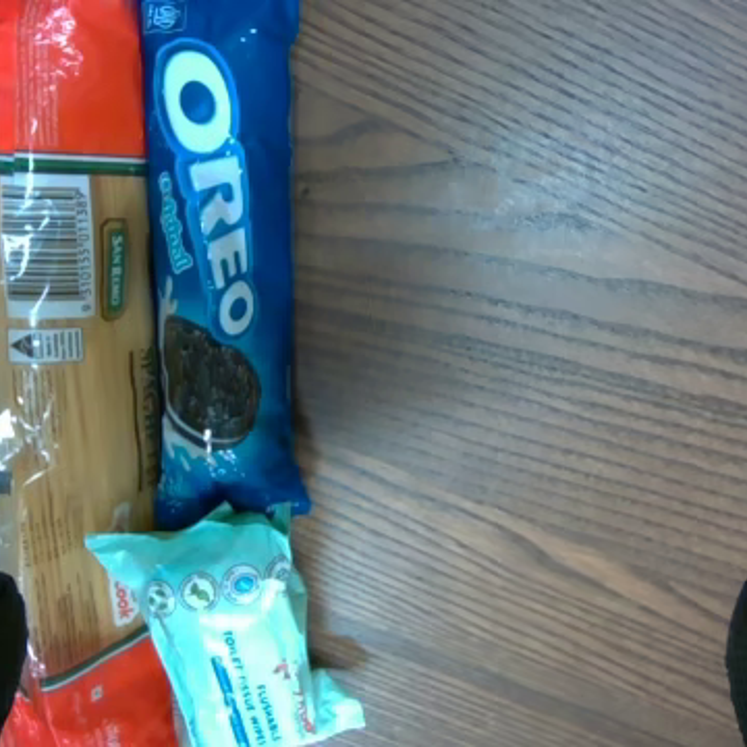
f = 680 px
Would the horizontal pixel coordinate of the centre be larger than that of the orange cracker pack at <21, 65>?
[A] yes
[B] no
A
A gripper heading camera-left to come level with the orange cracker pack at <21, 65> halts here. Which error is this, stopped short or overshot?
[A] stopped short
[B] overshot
A
